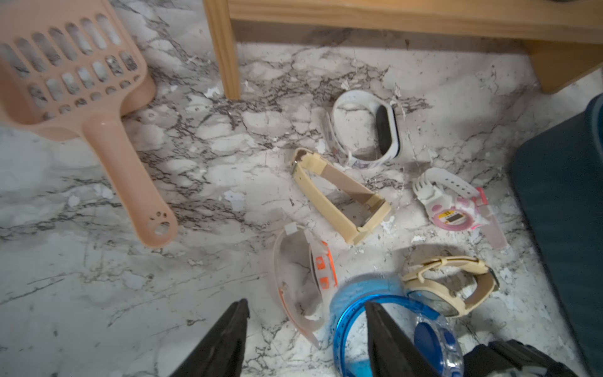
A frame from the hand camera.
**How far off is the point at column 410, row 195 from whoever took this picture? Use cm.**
~18.9 cm

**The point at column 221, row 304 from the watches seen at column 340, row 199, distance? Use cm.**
~11.4 cm

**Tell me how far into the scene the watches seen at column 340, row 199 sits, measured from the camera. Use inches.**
~7.0 in

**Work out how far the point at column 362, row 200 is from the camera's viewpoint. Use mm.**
~171 mm

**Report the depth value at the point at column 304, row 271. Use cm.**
~15.9 cm

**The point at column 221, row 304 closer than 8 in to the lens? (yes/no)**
yes

